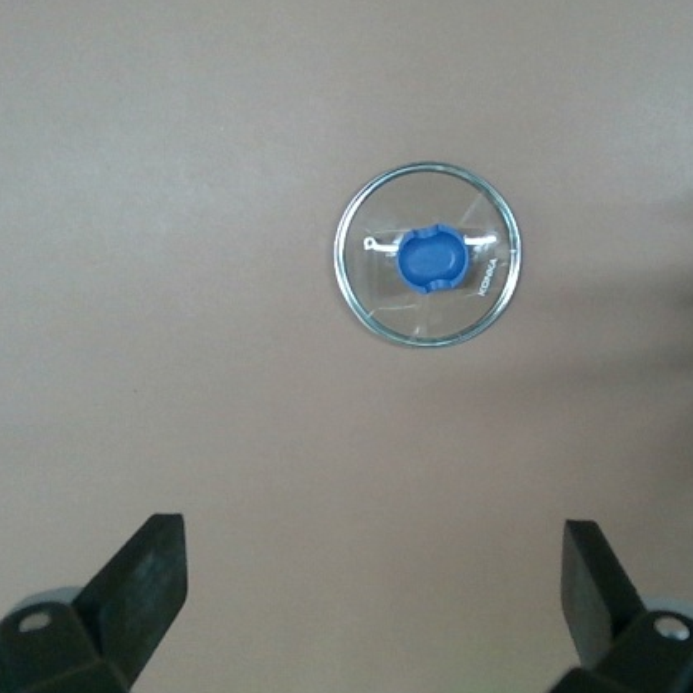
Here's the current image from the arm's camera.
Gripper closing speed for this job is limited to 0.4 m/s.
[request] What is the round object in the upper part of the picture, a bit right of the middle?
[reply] It is a clear, round lid with a blue knob in its center.
[request] How wide does the lid @ column 427, row 253 measure?
[reply] about 6.8 in
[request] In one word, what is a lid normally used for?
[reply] Covering
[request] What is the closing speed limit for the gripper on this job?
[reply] 0.4 m/s
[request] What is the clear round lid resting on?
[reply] The lid is resting on a plain beige-grey surface.
